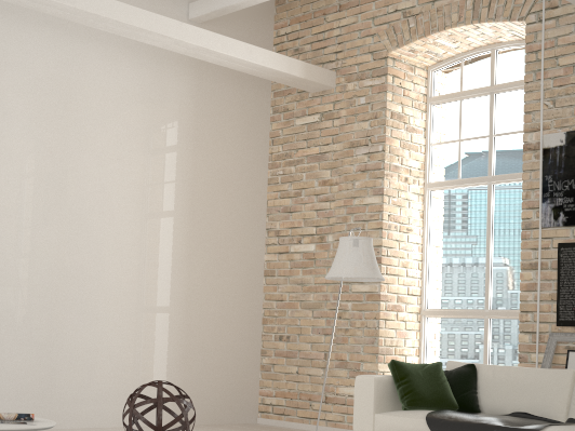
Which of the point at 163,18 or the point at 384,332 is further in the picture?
the point at 384,332

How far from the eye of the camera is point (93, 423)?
8667mm

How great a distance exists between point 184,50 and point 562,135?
3.34m

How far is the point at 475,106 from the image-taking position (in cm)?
977

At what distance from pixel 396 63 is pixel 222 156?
1.96 m

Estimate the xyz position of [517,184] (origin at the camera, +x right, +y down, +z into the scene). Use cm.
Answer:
(211, -28, 935)

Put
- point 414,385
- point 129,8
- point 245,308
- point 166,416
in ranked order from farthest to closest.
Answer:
point 245,308
point 166,416
point 129,8
point 414,385

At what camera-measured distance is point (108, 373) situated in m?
8.83

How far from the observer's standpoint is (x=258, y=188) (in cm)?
1048

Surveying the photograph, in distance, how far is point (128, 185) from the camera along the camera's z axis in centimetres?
916

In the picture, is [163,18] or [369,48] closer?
[163,18]

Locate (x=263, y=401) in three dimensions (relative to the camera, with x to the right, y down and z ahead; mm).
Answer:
(-259, 1981, 10229)

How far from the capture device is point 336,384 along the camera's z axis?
9.59 meters

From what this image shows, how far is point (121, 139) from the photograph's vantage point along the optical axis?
30.0ft

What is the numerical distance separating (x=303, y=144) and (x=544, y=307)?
3.20 meters

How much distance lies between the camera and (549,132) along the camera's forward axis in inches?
332

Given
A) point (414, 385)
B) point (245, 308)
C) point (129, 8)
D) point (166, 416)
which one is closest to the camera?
point (414, 385)

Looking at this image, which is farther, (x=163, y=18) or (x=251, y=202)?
(x=251, y=202)

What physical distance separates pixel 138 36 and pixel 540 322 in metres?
4.19

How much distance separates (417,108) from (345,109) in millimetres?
716

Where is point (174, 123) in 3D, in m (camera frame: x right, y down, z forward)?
(-1.13, -0.92, 9.65)

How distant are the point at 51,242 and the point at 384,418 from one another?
3.53 m

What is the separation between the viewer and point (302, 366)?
993cm
